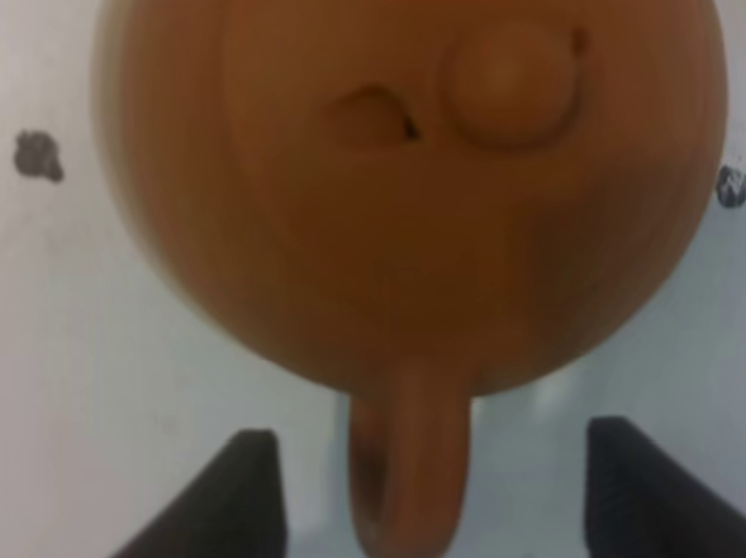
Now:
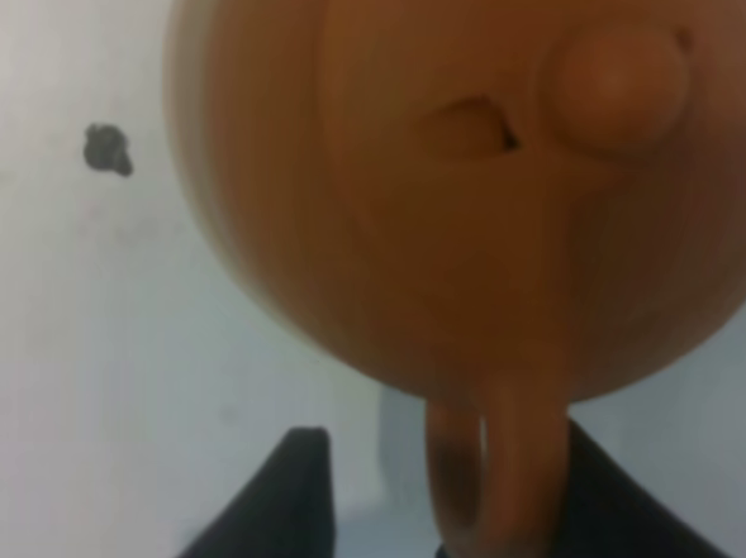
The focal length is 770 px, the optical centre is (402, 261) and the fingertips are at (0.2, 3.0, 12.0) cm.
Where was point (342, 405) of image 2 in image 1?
[289, 407]
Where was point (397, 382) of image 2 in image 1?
[321, 379]
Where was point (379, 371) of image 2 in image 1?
[301, 367]
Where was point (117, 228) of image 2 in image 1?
[48, 234]
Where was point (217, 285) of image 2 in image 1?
[151, 290]
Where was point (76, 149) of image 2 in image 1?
[6, 156]
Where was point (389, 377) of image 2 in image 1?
[313, 374]
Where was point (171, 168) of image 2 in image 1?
[103, 174]
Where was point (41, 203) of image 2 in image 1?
out of view
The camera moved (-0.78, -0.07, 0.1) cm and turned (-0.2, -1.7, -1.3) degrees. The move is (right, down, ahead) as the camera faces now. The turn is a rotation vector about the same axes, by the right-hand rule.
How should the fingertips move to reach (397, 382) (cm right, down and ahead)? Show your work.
Same point in image 1: (321, 379)
Lens distortion: small
Corrected for the turn = (321, 379) rotated by (0.2, 1.7, 1.3) degrees = (341, 374)
Parallax in x = 341 - 397 = -56 px
Pixels from centre = 341 - 402 = -61 px
Depth = (focal length · move right - pixels from centre · move ahead) / parallax = (770 · (-0.78) - (-61) · 0.1) / (-56) = (-600.6 - (-6.1)) / (-56) = -594.5 / (-56) = 10.6 cm
Right of the camera = (x - centre x) · depth / focal length = (397 - 402) · 10.6 / 770 = -0.1 cm
Down from the camera = (y - centre y) · depth / focal length = (382 - 261) · 10.6 / 770 = 1.7 cm
Offset = (right, down, depth) - fingertips = (-0.1, 1.7, 10.6) - (0.2, 3.0, 12.0) = (-0.3, -1.3, -1.4) cm
Would the fingertips close on that exact spot? maybe
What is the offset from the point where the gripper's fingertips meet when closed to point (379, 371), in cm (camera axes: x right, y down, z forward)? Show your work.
Same point in image 1: (301, 367)
Lens distortion: small
Corrected for the turn = (301, 367) rotated by (0.2, 1.7, 1.3) degrees = (322, 362)
Parallax in x = 322 - 379 = -57 px
Pixels from centre = 322 - 402 = -80 px
Depth = (focal length · move right - pixels from centre · move ahead) / parallax = (770 · (-0.78) - (-80) · 0.1) / (-57) = (-600.6 - (-8)) / (-57) = -592.6 / (-57) = 10.4 cm
Right of the camera = (x - centre x) · depth / focal length = (379 - 402) · 10.4 / 770 = -0.3 cm
Down from the camera = (y - centre y) · depth / focal length = (371 - 261) · 10.4 / 770 = 1.5 cm
Offset = (right, down, depth) - fingertips = (-0.3, 1.5, 10.4) - (0.2, 3.0, 12.0) = (-0.5, -1.5, -1.6) cm
Would the fingertips close on that exact spot? no
